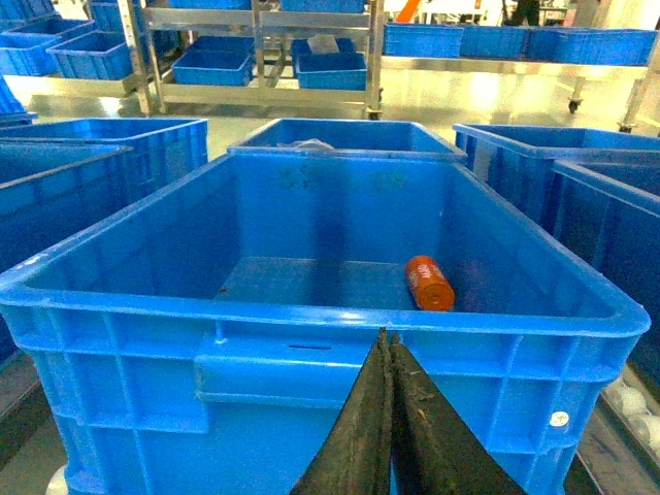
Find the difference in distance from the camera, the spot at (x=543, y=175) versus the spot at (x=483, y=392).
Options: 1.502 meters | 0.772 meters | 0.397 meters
0.397 meters
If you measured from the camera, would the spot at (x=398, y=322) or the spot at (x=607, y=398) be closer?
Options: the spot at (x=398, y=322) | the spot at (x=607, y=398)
the spot at (x=398, y=322)
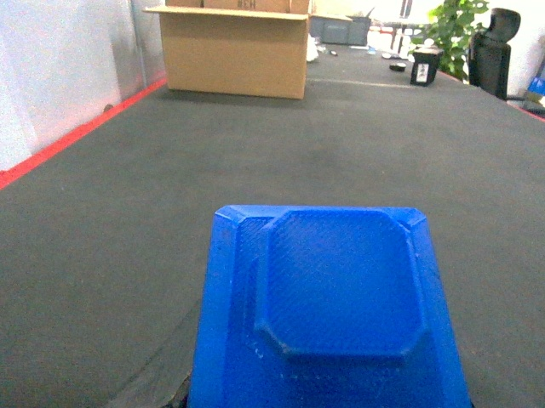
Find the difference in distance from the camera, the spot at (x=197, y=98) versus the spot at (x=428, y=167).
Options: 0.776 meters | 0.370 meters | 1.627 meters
0.370 meters
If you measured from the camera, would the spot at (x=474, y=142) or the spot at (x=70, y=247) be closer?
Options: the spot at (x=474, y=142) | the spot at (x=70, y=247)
the spot at (x=70, y=247)
